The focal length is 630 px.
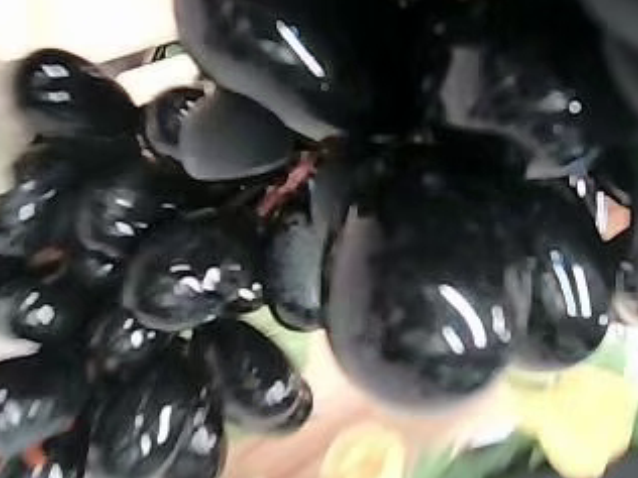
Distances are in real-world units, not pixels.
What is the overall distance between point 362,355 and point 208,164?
5.1 cm

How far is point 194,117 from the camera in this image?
0.363 ft

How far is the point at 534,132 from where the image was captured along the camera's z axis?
0.236 ft

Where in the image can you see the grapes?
(154, 315)

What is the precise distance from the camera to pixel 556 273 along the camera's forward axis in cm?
8.2

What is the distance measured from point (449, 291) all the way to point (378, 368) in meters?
0.013

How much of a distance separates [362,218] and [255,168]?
0.037 meters

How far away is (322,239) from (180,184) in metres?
0.049

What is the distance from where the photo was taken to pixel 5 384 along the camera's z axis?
0.142 m

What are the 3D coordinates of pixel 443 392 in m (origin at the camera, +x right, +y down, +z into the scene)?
(0.015, 0.018, 0.072)

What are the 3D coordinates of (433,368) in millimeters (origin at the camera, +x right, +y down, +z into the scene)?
(13, 15, 71)

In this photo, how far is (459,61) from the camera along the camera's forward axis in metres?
0.075

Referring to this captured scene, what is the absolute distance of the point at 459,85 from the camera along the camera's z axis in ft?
0.247

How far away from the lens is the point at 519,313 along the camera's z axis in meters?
0.074

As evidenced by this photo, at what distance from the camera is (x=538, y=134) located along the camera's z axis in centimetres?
7.2
